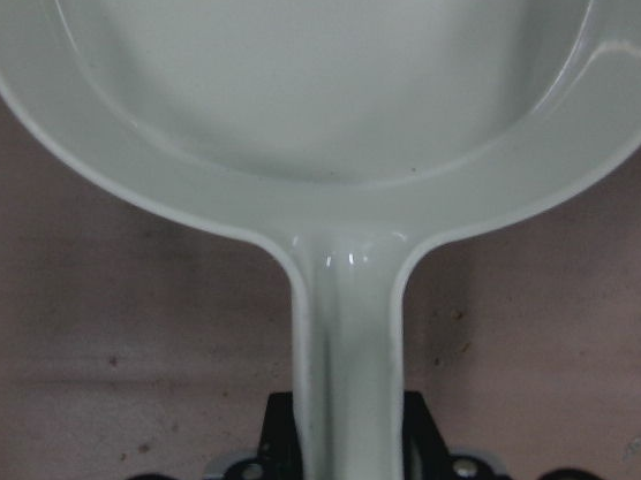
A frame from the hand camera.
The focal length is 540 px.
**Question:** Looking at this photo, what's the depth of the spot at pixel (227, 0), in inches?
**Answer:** I'd estimate 7.5 in.

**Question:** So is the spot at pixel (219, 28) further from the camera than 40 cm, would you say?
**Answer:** Nope.

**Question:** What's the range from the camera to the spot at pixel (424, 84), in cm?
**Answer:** The spot at pixel (424, 84) sits about 19.9 cm away.

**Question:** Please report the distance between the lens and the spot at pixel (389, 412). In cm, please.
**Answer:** 14.1 cm, roughly.

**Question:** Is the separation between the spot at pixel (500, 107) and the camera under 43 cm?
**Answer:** Yep.

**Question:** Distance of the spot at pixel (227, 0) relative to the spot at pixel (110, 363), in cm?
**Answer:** About 15.0 cm, straight-line.

